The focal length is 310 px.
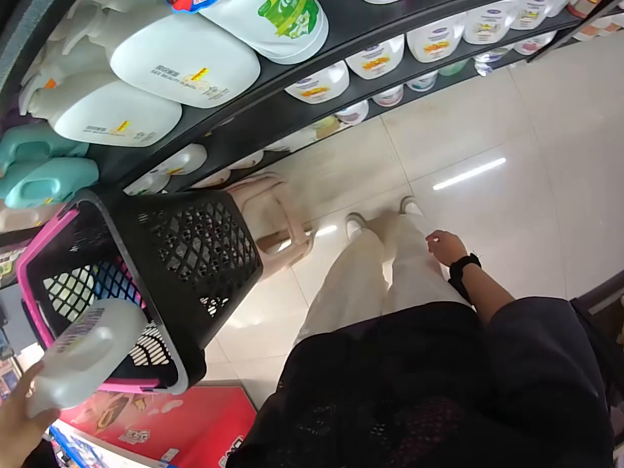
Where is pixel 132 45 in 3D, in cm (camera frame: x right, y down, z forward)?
(-15.8, -17.0, 20.9)

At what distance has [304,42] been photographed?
0.983ft

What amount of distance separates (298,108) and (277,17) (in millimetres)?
489

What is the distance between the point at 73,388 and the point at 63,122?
0.320 m

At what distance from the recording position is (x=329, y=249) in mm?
1332

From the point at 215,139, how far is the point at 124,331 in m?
0.576

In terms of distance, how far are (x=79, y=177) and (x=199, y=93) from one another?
0.320 m

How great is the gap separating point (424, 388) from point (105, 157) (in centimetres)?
63.6

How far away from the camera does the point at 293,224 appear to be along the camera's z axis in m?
1.201

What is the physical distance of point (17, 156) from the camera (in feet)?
1.076

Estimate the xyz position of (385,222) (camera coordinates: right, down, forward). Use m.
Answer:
(0.297, -0.044, 1.239)

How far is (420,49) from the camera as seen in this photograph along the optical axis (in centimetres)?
53.8

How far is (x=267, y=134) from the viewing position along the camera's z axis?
76.2cm

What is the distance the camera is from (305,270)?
1.378m

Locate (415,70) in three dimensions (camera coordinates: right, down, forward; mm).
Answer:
(253, -375, 629)

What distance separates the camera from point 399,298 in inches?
21.66

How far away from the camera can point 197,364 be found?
442mm
